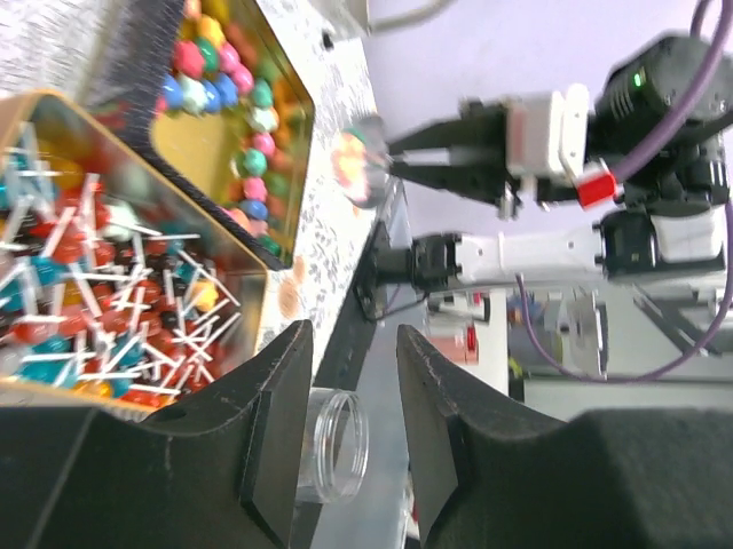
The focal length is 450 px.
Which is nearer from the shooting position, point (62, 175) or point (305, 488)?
point (62, 175)

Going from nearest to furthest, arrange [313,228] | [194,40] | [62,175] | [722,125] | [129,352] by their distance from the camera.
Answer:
[62,175] → [129,352] → [722,125] → [194,40] → [313,228]

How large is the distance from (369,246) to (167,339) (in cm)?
49.5

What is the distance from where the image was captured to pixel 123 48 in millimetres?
249

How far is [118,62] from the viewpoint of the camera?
9.70 inches

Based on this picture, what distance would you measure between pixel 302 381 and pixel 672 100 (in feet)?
0.900

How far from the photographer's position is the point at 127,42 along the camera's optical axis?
0.250 metres

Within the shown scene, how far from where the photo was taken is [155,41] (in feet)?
0.789

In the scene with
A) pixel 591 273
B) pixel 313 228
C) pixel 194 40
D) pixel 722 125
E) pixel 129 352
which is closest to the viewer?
pixel 129 352

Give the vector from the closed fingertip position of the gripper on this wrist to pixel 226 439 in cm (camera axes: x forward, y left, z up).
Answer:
(-9.6, 1.4, -0.1)

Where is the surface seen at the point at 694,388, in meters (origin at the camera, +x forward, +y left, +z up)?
(2.804, -2.131, -0.693)

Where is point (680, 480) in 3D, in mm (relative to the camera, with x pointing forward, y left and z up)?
(30, -22, -14)

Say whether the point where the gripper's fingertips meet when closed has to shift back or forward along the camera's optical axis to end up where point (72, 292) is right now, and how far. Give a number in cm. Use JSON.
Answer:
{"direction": "forward", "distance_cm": 7.0}

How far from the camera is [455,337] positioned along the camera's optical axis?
105.9cm

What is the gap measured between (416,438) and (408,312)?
2.947 feet

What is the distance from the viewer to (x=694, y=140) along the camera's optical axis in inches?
11.67

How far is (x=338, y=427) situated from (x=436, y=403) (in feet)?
0.936

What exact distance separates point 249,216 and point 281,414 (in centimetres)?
31.0

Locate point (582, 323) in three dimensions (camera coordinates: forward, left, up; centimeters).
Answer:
(106.7, -53.8, -10.6)

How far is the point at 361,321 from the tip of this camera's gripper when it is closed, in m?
0.536

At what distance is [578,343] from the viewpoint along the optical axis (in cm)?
110.3

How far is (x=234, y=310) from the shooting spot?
33.0 cm

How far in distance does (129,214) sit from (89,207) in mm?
29

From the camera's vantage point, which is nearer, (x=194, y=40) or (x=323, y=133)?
(x=194, y=40)

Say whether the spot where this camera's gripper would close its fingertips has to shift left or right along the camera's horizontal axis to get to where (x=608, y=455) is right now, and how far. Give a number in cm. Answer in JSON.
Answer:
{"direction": "right", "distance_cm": 1.9}

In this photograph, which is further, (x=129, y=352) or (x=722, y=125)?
(x=722, y=125)

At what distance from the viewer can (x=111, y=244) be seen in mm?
248
